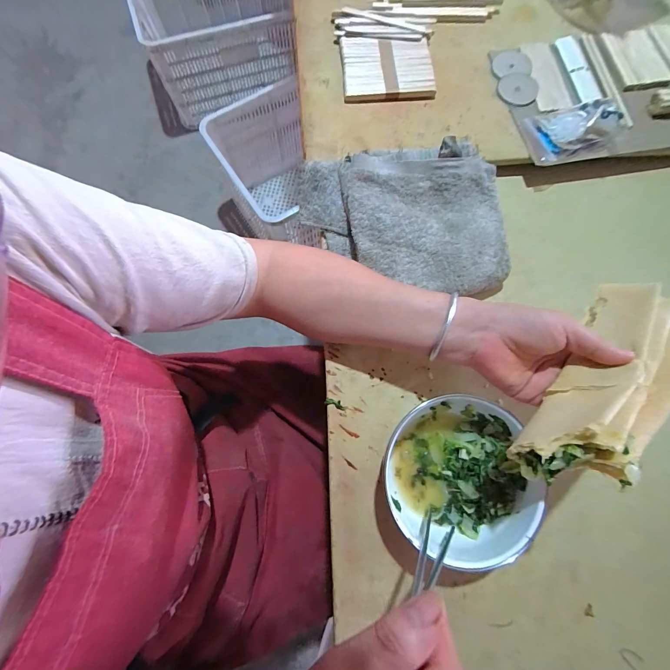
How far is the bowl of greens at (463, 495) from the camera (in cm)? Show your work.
Endpoints: (465, 394), (467, 573)
Physical size ≈ 17.3 cm
Apparent size = √((467 − 465)² + (573 − 394)²) = 179 px
Focal length ≈ 320 px
Depth = focal length × physical size / apparent size = 320 × 17.3 / 179 = 30.9 cm
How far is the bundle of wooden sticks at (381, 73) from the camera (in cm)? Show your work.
Endpoints: (342, 69), (433, 69)
Physical size ≈ 12.6 cm
Apparent size = 433 − 342 = 91 px
Depth = focal length × physical size / apparent size = 320 × 12.6 / 91 = 44.3 cm
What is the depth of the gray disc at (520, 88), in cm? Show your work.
Endpoints: (496, 90), (538, 90)
Physical size ≈ 5.8 cm
Apparent size = 538 − 496 = 42 px
Depth = focal length × physical size / apparent size = 320 × 5.8 / 42 = 44.2 cm
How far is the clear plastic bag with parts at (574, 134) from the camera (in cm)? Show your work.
Endpoints: (534, 139), (623, 113)
Physical size ≈ 11.6 cm
Apparent size = √((623 − 534)² + (139 − 113)²) = 93 px
Depth = focal length × physical size / apparent size = 320 × 11.6 / 93 = 39.9 cm
